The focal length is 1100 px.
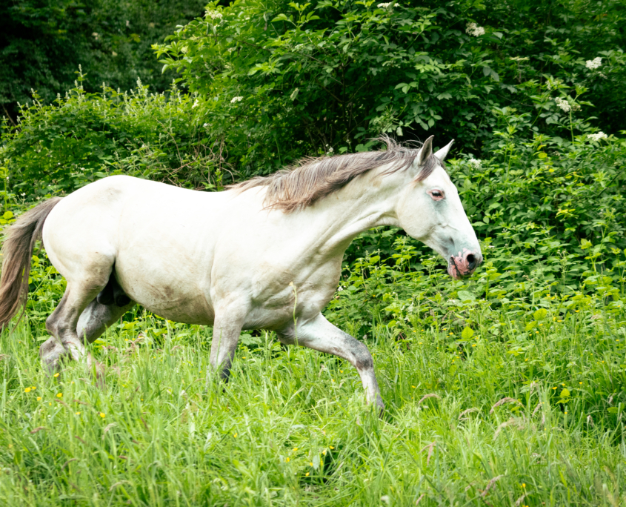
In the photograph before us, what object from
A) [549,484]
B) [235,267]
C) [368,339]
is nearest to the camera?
[549,484]

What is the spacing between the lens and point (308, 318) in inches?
278

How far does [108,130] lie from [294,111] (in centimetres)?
360

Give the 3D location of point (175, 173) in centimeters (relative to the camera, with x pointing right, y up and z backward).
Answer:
(-183, 107, -1465)

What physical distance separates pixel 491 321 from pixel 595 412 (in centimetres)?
250

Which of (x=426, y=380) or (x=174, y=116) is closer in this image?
(x=426, y=380)

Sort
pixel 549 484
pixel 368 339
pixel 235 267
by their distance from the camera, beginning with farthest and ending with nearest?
pixel 368 339 → pixel 235 267 → pixel 549 484

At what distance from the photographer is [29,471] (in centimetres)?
467

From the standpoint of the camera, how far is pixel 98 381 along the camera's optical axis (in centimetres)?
610

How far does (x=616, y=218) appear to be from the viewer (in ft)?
36.3

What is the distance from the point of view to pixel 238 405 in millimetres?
5934

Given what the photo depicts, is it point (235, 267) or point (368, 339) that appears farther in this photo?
point (368, 339)

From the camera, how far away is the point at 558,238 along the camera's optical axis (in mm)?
11375

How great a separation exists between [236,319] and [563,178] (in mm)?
5698

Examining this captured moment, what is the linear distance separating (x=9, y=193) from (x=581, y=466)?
31.0 feet

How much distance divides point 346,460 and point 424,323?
4077mm

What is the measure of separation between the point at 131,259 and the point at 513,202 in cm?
527

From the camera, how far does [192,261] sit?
23.5 feet

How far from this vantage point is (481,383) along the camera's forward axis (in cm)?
730

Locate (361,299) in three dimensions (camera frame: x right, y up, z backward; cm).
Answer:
(46, -44, -1038)

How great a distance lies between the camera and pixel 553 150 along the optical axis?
44.1ft

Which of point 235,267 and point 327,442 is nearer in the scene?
point 327,442

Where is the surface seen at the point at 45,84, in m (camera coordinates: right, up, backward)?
(-7.21, 4.56, -29.72)
